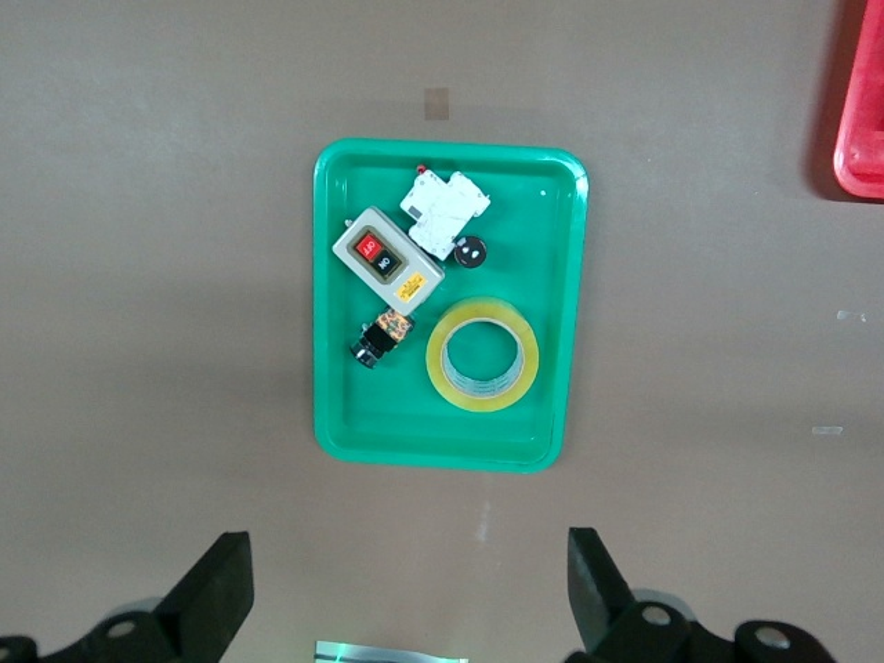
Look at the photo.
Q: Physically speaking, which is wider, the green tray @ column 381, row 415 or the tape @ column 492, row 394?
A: green tray
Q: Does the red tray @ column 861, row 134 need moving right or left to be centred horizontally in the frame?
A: left
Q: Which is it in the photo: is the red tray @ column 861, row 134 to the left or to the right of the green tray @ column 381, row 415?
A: right
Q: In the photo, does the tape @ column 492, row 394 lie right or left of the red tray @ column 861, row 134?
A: left
